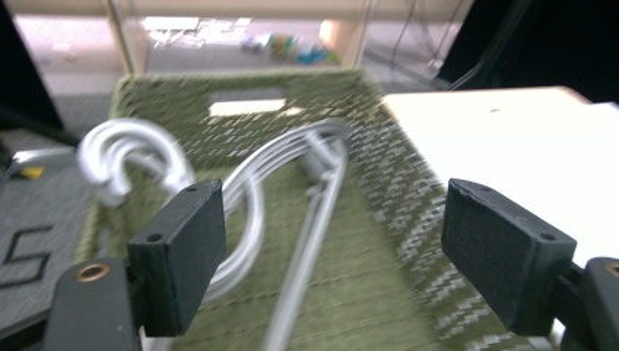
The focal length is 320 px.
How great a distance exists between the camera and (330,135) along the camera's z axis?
0.382 m

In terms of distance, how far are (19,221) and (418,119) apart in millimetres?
1224

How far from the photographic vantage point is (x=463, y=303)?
242mm

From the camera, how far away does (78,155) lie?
3.962 ft

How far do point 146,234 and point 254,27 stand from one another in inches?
95.35

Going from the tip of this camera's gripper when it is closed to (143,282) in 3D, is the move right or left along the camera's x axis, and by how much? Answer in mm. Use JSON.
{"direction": "left", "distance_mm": 44}

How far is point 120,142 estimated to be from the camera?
22.2 cm

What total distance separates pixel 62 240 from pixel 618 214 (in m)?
1.315

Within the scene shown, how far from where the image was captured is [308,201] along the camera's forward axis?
369mm

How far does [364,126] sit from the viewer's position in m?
0.366

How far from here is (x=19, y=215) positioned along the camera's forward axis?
1.013 meters

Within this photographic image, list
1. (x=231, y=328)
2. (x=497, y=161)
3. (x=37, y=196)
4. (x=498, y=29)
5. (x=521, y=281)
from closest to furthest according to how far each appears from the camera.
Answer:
(x=521, y=281) → (x=231, y=328) → (x=497, y=161) → (x=37, y=196) → (x=498, y=29)

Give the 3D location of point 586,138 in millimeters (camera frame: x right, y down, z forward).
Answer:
(482, -65, 547)

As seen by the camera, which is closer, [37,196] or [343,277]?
[343,277]

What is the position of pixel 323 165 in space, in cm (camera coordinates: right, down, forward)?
(1.6, -1.1, 36.6)

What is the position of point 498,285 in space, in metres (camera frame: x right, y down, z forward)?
(0.047, 0.027, 0.078)

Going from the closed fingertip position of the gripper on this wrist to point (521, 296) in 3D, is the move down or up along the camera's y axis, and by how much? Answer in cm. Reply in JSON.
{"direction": "down", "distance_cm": 2.0}

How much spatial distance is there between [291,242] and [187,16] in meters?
1.542

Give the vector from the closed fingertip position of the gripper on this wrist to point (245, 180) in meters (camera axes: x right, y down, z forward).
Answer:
(-0.069, -0.003, 0.182)

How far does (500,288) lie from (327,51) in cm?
219.3

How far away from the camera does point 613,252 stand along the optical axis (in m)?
0.381

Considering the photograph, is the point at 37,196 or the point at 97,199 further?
the point at 37,196

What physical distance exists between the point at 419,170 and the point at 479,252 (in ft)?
0.652

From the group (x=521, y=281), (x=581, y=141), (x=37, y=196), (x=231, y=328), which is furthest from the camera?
(x=37, y=196)

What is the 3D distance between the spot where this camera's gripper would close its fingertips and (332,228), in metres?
0.240

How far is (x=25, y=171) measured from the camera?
1.133 meters
